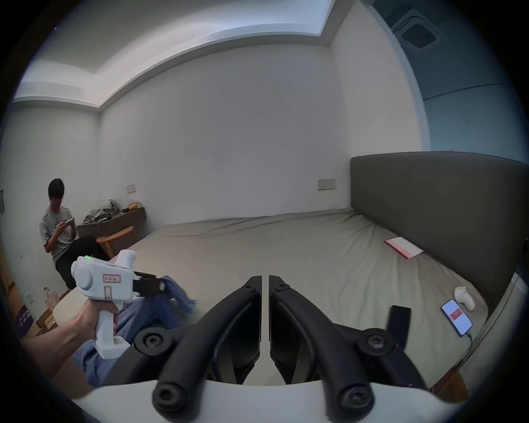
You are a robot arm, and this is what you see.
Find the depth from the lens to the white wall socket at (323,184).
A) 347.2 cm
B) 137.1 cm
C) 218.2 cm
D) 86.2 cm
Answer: B
